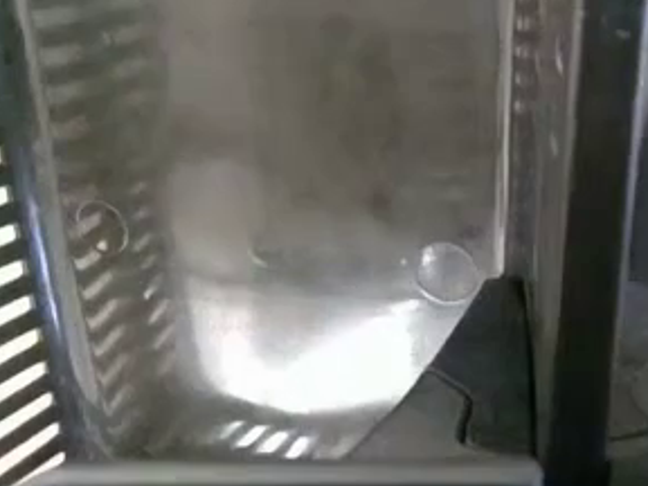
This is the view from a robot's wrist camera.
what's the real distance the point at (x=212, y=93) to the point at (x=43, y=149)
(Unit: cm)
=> 4.7cm.
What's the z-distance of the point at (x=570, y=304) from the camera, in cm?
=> 6.0cm.
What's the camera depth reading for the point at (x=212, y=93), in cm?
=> 17.8cm.
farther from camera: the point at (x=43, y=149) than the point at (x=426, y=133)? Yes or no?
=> Yes.
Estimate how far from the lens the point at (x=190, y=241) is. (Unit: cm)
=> 19.3cm.
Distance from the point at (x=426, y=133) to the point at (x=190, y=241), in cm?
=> 6.8cm.
